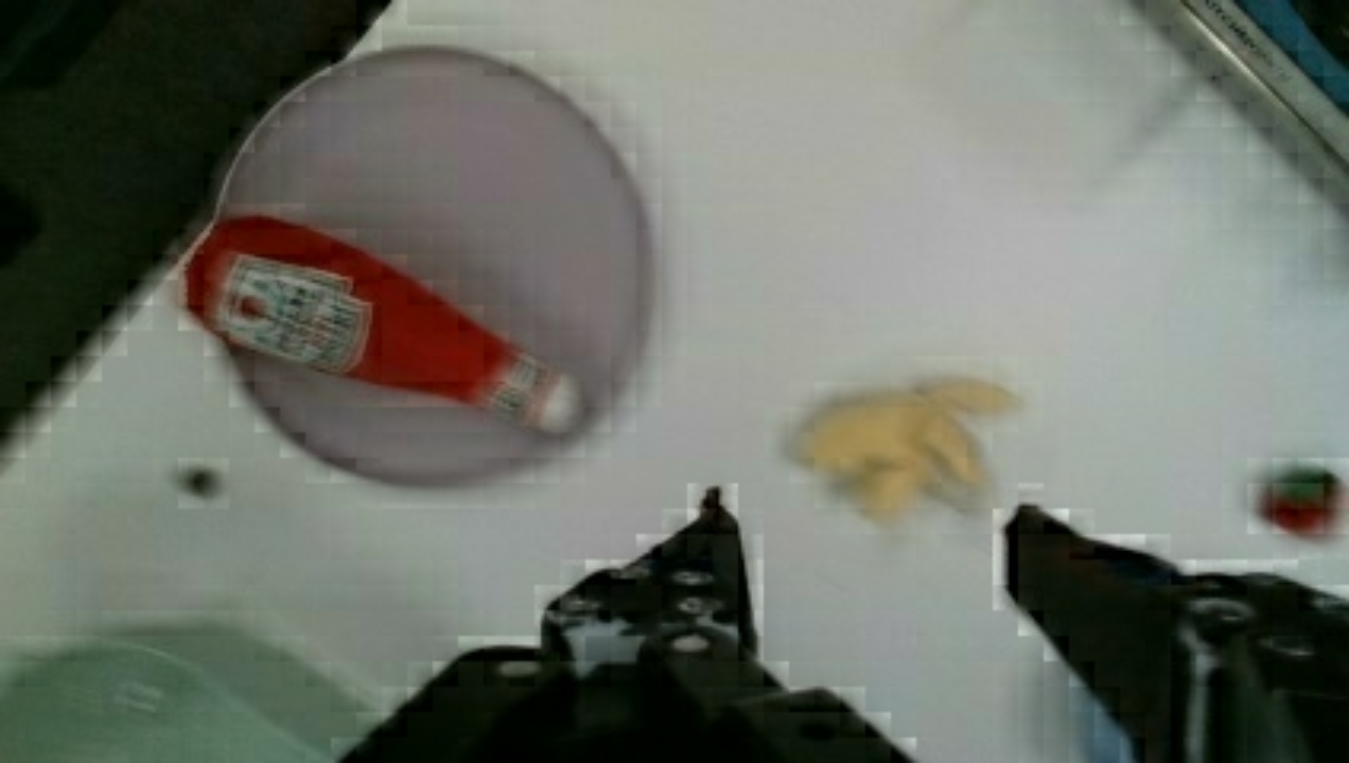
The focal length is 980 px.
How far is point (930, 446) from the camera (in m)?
0.569
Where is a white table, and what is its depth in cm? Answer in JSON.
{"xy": [987, 192], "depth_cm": 57.6}
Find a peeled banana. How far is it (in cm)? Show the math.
Pixel: (898, 443)
Edges: (896, 393), (929, 485)
Size in the image = sqrt((929 - 896)**2 + (485 - 393)**2) = 98 px
True size ~ 5.7 cm
Depth = focal length * true size / size in the image = 980 * 5.7 / 98 = 57.0 cm
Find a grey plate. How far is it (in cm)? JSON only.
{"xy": [462, 157], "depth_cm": 55.5}
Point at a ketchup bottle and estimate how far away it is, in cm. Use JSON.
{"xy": [373, 335], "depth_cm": 52.5}
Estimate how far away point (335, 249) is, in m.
0.533
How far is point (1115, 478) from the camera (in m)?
0.571
